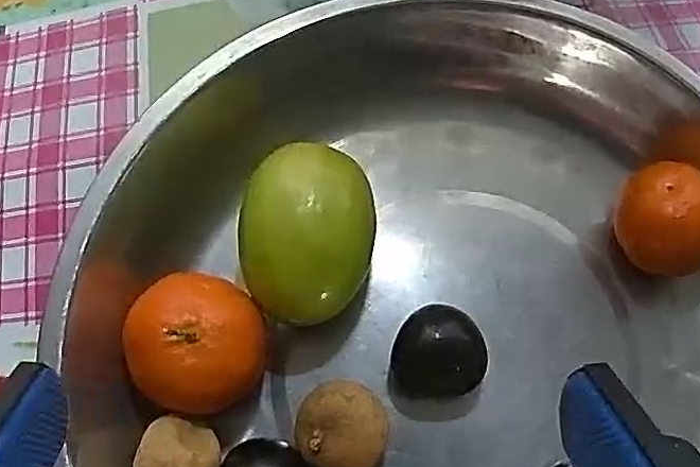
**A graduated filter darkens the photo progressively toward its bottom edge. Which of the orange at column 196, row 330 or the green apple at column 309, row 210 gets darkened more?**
the orange

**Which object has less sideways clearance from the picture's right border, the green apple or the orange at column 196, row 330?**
the green apple

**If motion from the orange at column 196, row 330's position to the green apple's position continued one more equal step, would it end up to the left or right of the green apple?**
right

